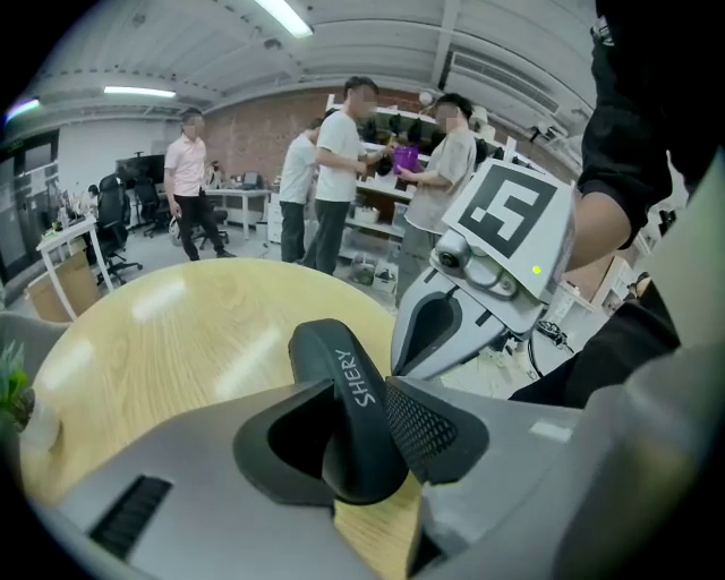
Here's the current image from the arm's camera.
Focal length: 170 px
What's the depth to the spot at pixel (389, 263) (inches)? 89 in, roughly.
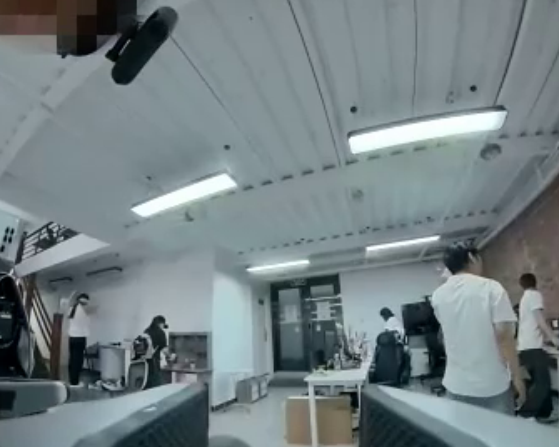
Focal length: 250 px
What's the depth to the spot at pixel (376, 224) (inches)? 174 in, roughly.
